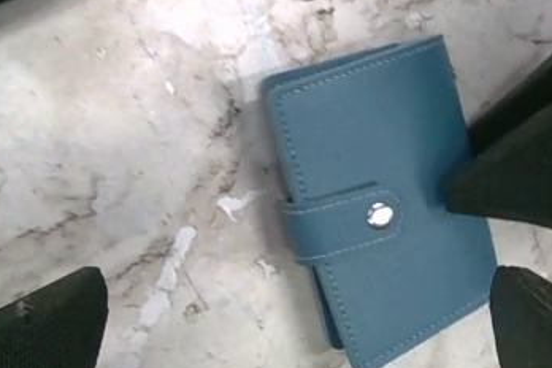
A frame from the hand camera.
**Question:** Which way must the silver snap move to be centred horizontally in the photo, right or left?
**Answer:** Left

**Question:** Assuming the card holder seen at (365, 108) stays put, should the silver snap be carried down or up in the picture to reach it?
**Answer:** Up

**Question:** To sit in the horizontal centre of the image, should the card holder seen at (365, 108) move right or left?
**Answer:** Left

